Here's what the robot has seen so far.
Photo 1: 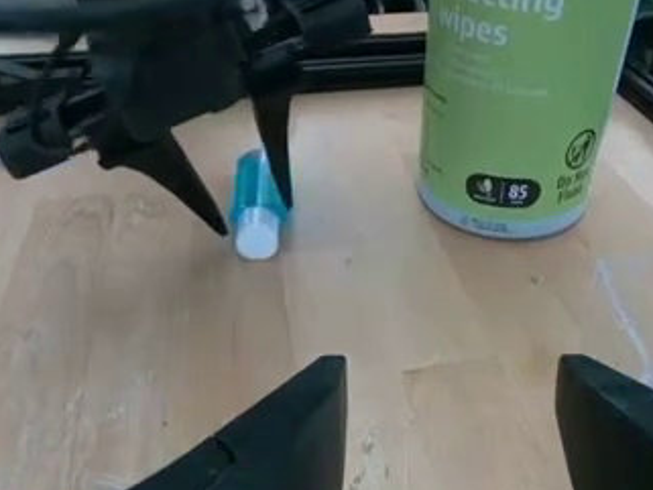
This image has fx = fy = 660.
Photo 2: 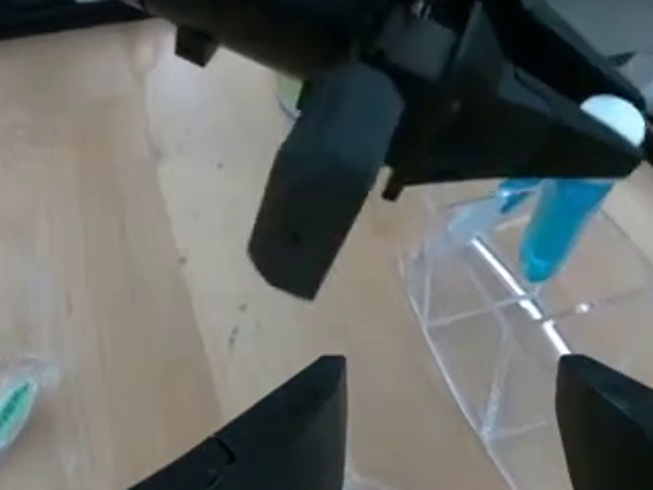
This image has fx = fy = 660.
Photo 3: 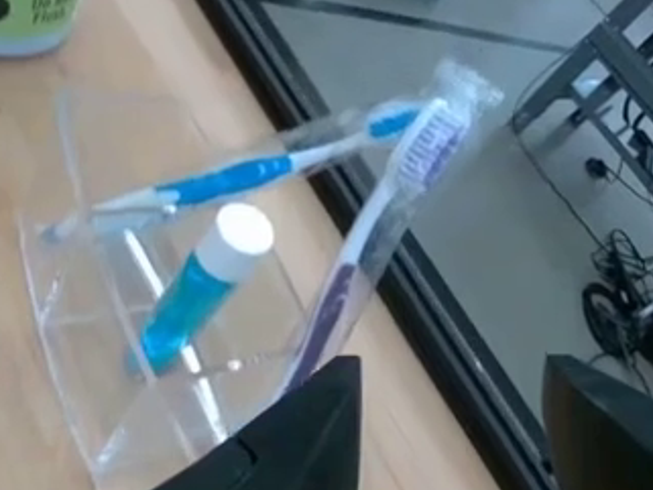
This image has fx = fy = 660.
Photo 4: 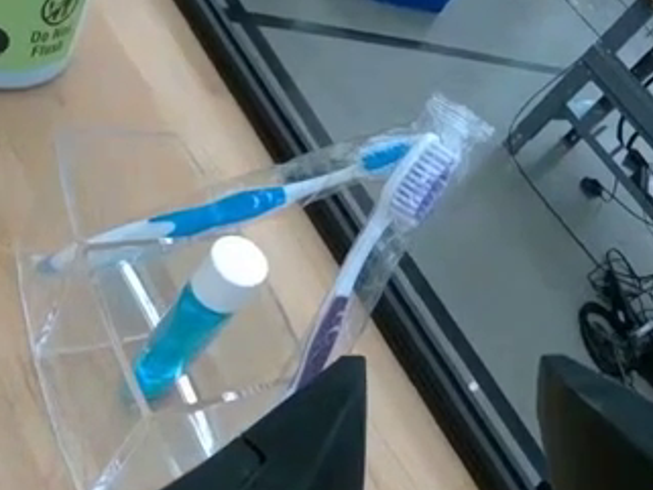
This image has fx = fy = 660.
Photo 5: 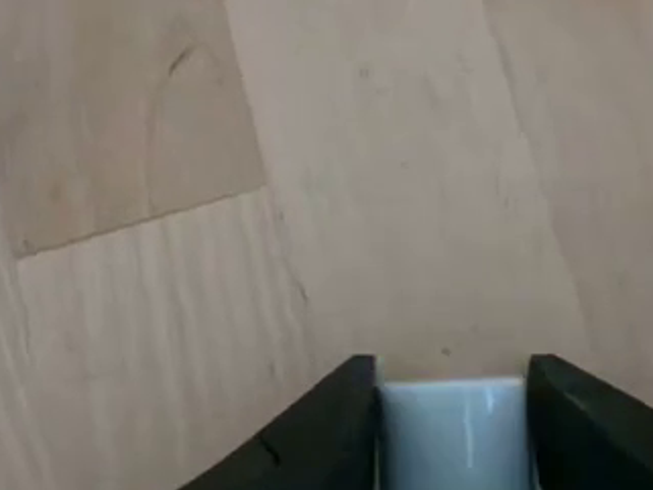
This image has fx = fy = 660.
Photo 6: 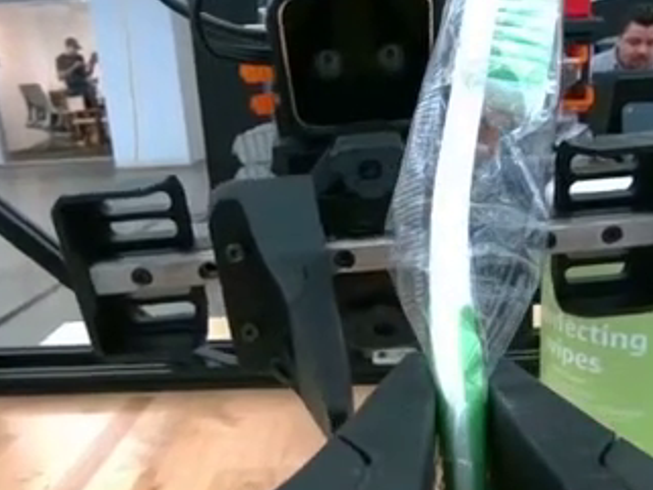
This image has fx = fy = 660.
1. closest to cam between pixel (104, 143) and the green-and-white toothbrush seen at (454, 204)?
The green-and-white toothbrush seen at (454, 204) is nearer the lens.
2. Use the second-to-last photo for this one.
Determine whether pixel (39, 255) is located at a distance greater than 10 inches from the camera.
No
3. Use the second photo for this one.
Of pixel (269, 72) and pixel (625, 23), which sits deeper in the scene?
Looks like pixel (625, 23).
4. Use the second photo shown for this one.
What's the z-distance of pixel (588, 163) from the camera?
7.9 inches.
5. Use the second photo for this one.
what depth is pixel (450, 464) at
Around 10.7 inches.
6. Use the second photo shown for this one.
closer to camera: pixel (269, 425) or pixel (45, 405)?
Should be pixel (269, 425).
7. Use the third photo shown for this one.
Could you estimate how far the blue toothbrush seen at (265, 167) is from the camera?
I'd estimate 10.5 inches.
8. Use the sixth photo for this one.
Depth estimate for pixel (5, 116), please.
About 194.7 inches.
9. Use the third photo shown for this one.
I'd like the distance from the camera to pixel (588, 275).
I'd say 91.8 inches.
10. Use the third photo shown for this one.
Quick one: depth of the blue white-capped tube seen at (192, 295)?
The depth is 10.2 inches.
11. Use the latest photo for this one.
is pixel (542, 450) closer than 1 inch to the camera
No
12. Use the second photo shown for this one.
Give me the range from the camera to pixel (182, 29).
Approximately 8.0 inches.
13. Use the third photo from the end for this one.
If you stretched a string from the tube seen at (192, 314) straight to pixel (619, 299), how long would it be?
Roughly 94.7 inches.
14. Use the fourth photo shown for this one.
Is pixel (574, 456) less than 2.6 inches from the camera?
No
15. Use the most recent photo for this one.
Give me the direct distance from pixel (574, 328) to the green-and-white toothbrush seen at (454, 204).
I'd say 11.6 inches.
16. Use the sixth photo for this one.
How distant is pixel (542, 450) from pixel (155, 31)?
Around 206.2 inches.
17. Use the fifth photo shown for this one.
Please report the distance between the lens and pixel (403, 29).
Roughly 4.5 inches from the viewpoint.
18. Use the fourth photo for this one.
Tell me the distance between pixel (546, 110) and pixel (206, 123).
approx 95.4 inches
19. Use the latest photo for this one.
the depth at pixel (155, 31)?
That's 193.4 inches.
